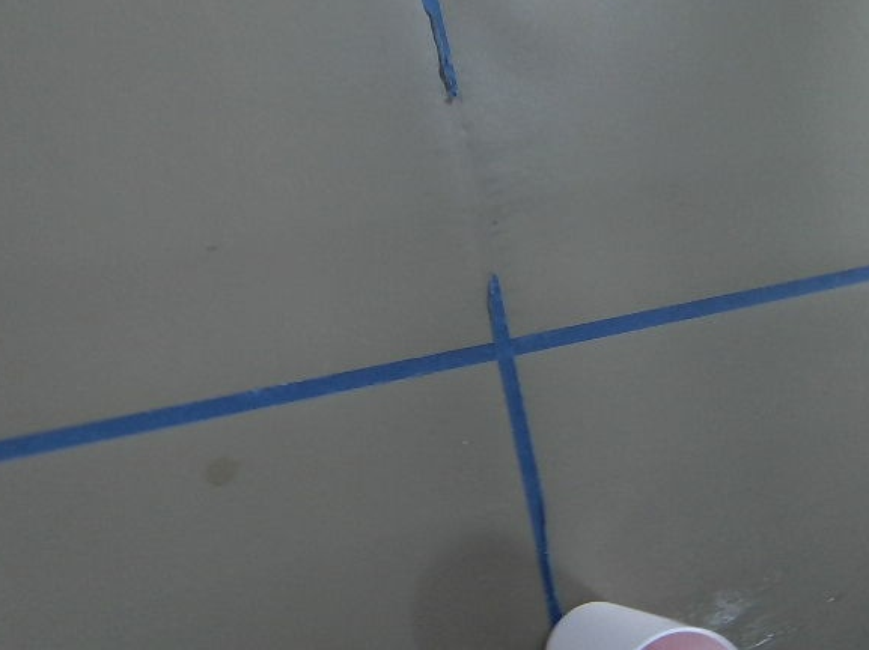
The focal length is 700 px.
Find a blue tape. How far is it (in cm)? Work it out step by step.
Location: (496, 304)
Edges: (490, 282), (558, 618)
Size in the image = sqrt((558 - 490)^2 + (618 - 282)^2) = 343 px
Physical size: about 18.4 cm
Depth = focal length * physical size / size in the image = 700 * 18.4 / 343 = 37.6 cm
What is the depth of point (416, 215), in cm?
38.6
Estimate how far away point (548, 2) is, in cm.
42.7
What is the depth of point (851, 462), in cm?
43.3
